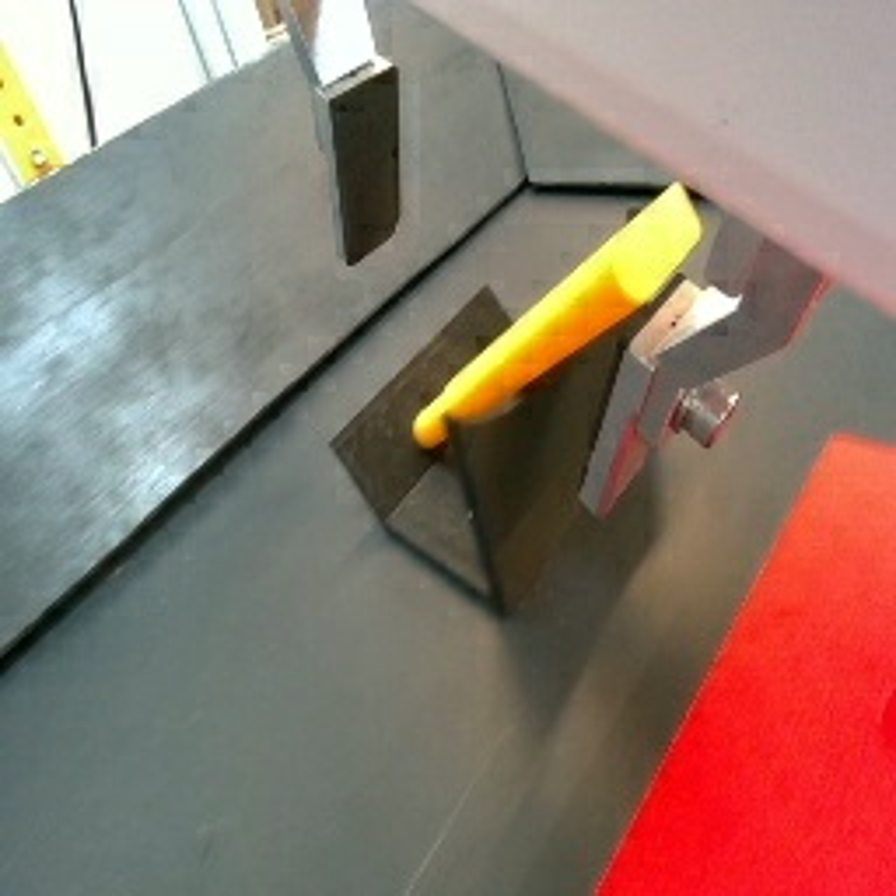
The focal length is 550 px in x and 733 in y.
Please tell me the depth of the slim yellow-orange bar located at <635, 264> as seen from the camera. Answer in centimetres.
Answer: 15.1 centimetres
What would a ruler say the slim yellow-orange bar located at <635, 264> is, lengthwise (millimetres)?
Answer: 150 millimetres
